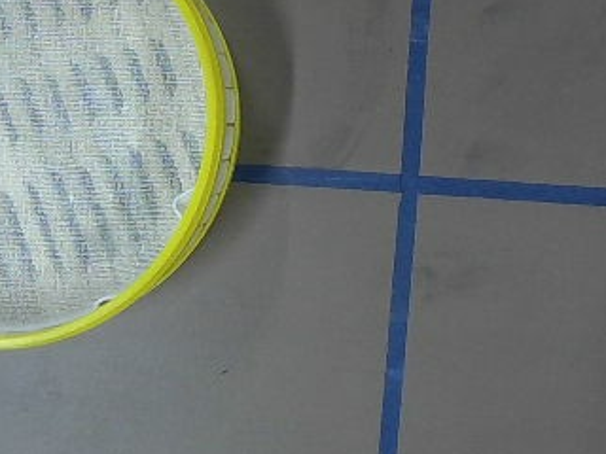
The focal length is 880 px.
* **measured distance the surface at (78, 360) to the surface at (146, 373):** 0.04 m
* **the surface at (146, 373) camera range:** 0.49 m
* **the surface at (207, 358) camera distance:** 0.49 m
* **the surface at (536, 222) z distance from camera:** 0.47 m
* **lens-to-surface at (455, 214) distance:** 0.47 m
